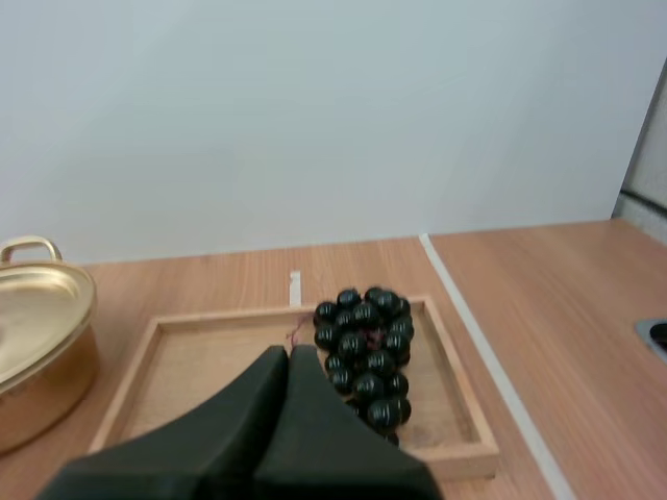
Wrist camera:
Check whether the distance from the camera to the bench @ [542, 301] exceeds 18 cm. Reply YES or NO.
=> YES.
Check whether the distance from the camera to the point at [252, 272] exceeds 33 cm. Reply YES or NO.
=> YES.
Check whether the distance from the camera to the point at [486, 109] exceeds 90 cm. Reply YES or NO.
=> NO.
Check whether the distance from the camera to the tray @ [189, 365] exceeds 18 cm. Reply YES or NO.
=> YES.
